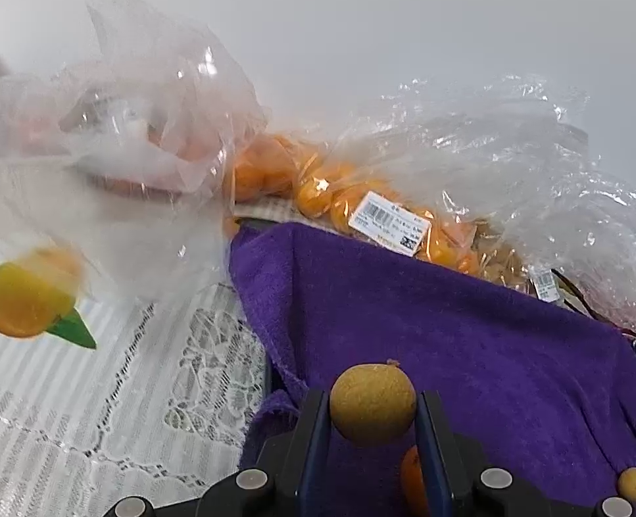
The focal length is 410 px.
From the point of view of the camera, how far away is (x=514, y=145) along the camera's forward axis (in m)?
0.367

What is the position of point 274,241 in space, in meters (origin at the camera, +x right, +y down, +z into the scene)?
(-0.024, -0.009, 0.220)

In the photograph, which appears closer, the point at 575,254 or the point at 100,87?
the point at 100,87

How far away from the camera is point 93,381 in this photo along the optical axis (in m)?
0.152

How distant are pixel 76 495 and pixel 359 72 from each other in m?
0.379

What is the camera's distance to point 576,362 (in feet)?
0.915

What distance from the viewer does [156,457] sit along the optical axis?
137 millimetres

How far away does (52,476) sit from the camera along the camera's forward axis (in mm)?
112

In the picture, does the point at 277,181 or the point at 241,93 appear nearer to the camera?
the point at 241,93

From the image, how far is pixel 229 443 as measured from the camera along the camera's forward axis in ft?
0.504

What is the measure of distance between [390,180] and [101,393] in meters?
0.281

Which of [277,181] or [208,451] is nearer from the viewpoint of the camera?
[208,451]

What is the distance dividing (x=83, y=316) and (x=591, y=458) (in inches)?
12.52

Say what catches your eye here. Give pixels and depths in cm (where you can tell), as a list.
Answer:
- lace tablecloth (17, 435)
- purple towel (477, 343): 26.5 cm
- small tan round fruit (372, 402): 10.5 cm

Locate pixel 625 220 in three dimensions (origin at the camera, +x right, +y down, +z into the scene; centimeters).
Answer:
(34.9, -5.5, 36.6)

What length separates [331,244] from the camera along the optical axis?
24.0cm

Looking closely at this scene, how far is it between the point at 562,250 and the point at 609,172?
146 millimetres

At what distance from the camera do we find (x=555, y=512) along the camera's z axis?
60mm
